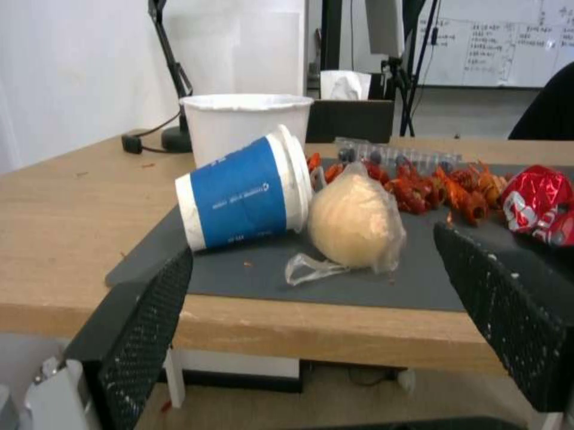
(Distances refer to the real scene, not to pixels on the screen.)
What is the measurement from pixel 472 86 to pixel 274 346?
278.6 cm

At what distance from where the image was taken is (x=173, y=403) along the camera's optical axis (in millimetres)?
1067

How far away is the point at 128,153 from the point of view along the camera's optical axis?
24.42 inches

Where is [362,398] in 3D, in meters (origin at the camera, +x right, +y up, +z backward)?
(0.288, -0.513, -1.093)

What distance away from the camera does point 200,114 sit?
42.5 cm

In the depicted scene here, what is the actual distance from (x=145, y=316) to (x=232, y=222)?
196mm

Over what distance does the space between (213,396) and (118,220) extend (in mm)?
903

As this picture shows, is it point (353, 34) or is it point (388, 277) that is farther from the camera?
point (353, 34)

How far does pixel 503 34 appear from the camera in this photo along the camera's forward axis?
2239 mm

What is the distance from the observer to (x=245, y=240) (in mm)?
311

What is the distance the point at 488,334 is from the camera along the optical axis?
0.288 feet

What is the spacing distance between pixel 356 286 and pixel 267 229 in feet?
0.32

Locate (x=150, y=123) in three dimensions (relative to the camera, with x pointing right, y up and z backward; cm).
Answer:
(-39.8, 20.8, -85.7)

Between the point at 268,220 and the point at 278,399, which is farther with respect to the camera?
the point at 278,399

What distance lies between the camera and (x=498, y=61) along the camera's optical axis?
7.540 feet

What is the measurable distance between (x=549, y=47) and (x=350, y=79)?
99.41 inches

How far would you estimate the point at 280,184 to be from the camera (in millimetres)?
277

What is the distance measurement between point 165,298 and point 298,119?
0.39 meters

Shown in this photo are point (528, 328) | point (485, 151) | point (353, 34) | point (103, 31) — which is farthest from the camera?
point (353, 34)

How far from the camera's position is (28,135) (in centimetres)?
90.1

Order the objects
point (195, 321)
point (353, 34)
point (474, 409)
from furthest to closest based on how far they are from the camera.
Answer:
point (353, 34) > point (474, 409) > point (195, 321)

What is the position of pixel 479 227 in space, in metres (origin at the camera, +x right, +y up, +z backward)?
(0.226, -0.009, -0.338)

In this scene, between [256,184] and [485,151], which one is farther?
[485,151]
